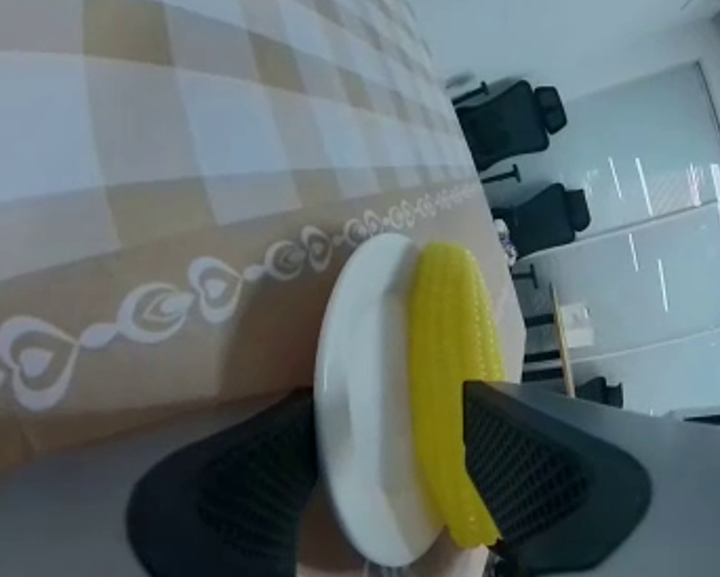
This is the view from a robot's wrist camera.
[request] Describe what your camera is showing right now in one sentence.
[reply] Two dark gripper fingers are positioned around a white plate with a yellow ear of corn, on a checked tablecloth with a heart-patterned border, with black office chairs and glass panels in the background.
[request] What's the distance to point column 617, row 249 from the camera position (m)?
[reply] Roughly 1.855 m from the viewpoint.
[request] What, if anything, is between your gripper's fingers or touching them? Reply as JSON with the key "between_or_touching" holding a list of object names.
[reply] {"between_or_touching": ["white plate", "yellow corn"]}
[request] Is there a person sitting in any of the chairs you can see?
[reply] No, the chairs in view are empty.
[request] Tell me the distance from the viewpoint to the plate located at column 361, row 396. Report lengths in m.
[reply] It's roughly 0.112 m from the lens.
